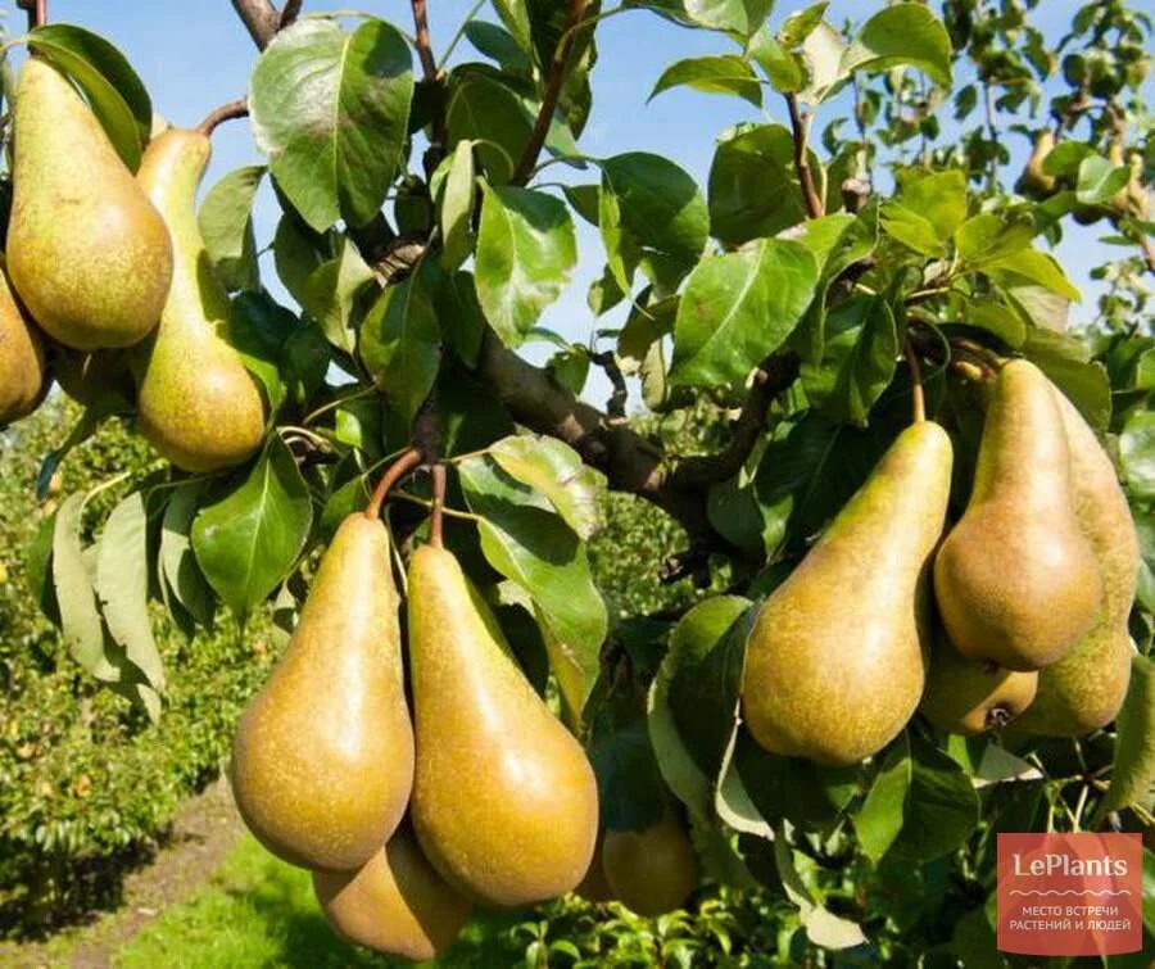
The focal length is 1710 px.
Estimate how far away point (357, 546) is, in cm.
59.4
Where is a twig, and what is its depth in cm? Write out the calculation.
Pixel: (802, 157)
Edges: (792, 93), (815, 217)
Size in pixels = sqrt((815 - 792)^2 + (217 - 93)^2) = 126 px
Actual size ≈ 5.0 cm
Distance from the camera = focal length * actual size / size in pixels = 1710 * 5.0 / 126 = 67.9 cm
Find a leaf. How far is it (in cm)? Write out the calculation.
Pixel: (334, 116)
Edges: (331, 223), (334, 23)
Size in pixels = sqrt((334 - 331)^2 + (223 - 23)^2) = 200 px
Actual size ≈ 7.1 cm
Distance from the camera = focal length * actual size / size in pixels = 1710 * 7.1 / 200 = 60.7 cm
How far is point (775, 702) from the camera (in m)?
0.58
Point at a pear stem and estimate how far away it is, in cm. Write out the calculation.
Pixel: (436, 506)
Edges: (435, 547), (439, 463)
Size in pixels = sqrt((439 - 435)^2 + (547 - 463)^2) = 84 px
Actual size ≈ 2.9 cm
Distance from the camera = focal length * actual size / size in pixels = 1710 * 2.9 / 84 = 59.0 cm
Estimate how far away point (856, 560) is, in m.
0.60
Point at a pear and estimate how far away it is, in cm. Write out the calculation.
Pixel: (490, 752)
Edges: (424, 547), (537, 901)
Size in pixels = sqrt((537 - 424)^2 + (901 - 547)^2) = 372 px
Actual size ≈ 12.5 cm
Distance from the camera = focal length * actual size / size in pixels = 1710 * 12.5 / 372 = 57.5 cm
